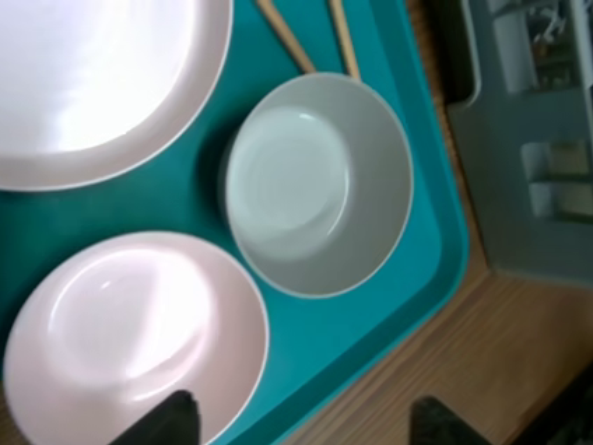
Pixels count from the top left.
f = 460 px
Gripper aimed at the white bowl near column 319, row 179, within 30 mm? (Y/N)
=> Y.
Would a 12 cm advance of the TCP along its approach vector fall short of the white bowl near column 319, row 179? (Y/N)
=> Y.
